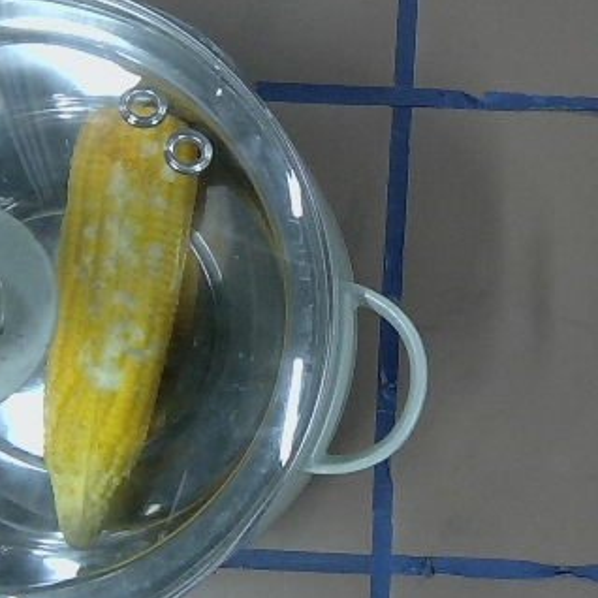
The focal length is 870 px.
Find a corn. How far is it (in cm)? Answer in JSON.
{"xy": [123, 237], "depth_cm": 34.9}
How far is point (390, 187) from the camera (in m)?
0.441
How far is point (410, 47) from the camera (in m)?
0.444
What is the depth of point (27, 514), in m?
0.380
